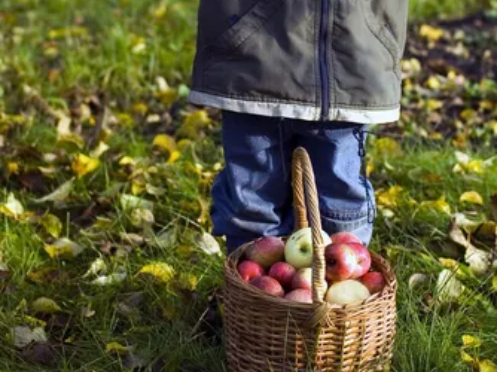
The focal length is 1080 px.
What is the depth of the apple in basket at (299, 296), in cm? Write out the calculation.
Edge pixels: (284, 295), (312, 298)
Real size: about 6.2 cm
Size in the image = sqrt((312 - 284)^2 + (298 - 295)^2) = 28 px
Depth = focal length * real size / size in the image = 1080 * 6.2 / 28 = 239.1 cm
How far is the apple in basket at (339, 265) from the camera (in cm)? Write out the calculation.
Edge pixels: (341, 242), (341, 280)
Real size: about 8.7 cm
Size in the image = 280 - 242 = 38 px
Depth = focal length * real size / size in the image = 1080 * 8.7 / 38 = 247.3 cm
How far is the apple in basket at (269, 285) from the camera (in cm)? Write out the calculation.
Edge pixels: (252, 280), (283, 296)
Real size: about 8.1 cm
Size in the image = sqrt((283 - 252)^2 + (296 - 280)^2) = 35 px
Depth = focal length * real size / size in the image = 1080 * 8.1 / 35 = 249.9 cm
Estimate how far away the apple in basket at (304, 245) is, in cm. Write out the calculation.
Edge pixels: (322, 229), (292, 265)
Real size: about 11.2 cm
Size in the image = sqrt((322 - 292)^2 + (265 - 229)^2) = 47 px
Depth = focal length * real size / size in the image = 1080 * 11.2 / 47 = 257.4 cm
